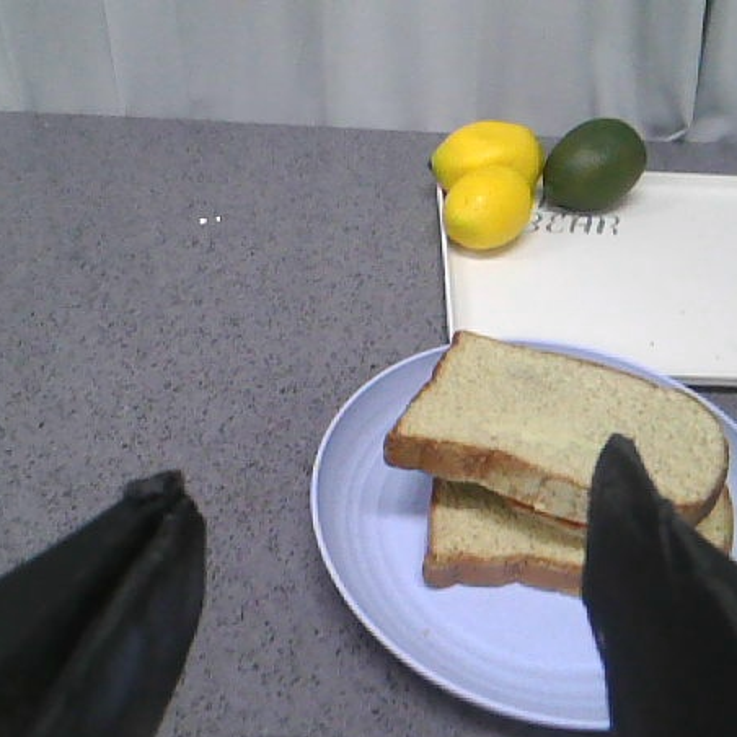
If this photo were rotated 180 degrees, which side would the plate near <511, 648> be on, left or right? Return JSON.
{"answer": "left"}
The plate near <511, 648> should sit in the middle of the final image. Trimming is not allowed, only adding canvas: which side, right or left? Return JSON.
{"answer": "right"}
